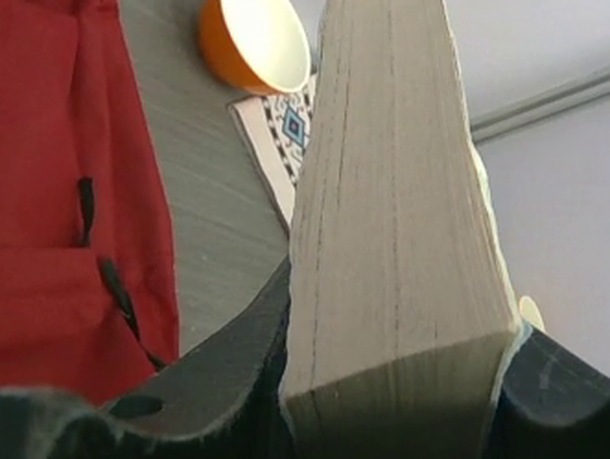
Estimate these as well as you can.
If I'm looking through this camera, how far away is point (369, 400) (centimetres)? 7.6
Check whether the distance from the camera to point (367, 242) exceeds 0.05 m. yes
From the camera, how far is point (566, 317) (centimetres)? 84.5
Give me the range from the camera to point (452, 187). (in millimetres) 94
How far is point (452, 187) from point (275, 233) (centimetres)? 54.3
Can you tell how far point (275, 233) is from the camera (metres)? 0.636
